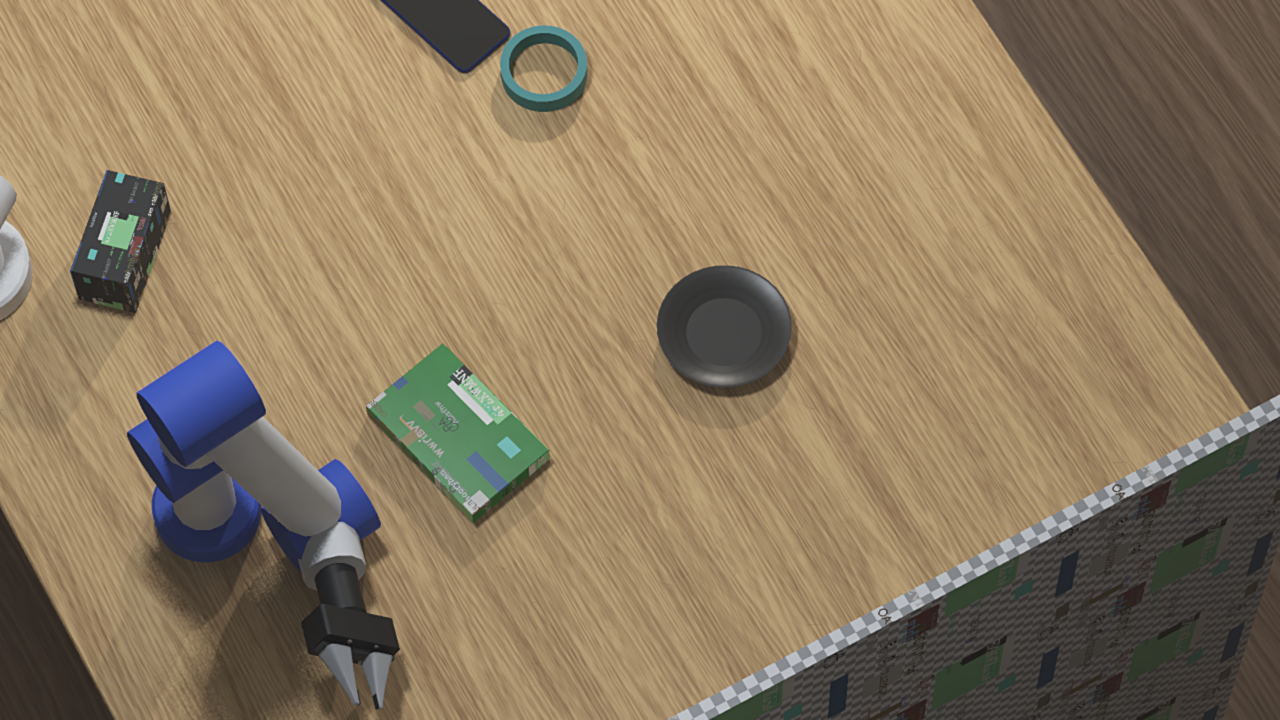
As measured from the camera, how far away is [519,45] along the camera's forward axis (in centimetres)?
467.7

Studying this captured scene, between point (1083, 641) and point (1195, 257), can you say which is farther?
point (1195, 257)

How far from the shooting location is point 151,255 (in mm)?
4572

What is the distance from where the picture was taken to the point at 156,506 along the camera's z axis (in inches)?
174.51

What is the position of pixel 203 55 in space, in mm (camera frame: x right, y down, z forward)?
(-481, -335, 4696)

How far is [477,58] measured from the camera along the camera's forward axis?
468.0 centimetres

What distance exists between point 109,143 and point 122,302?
20.5 centimetres

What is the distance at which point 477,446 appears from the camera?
4.468 metres

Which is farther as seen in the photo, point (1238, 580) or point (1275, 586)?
point (1275, 586)

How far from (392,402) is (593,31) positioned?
0.504 metres

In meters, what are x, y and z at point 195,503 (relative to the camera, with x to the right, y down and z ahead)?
(-0.454, 0.147, 4.357)

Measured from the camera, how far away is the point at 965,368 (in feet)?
14.842

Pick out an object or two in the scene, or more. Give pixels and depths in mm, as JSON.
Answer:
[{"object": "box", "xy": [458, 432], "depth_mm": 4475}]

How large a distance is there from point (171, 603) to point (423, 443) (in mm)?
311

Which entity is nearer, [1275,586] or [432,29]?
[432,29]

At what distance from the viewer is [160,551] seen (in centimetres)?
444.9

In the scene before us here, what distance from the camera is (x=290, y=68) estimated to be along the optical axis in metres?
4.688

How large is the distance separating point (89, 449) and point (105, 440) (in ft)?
0.063
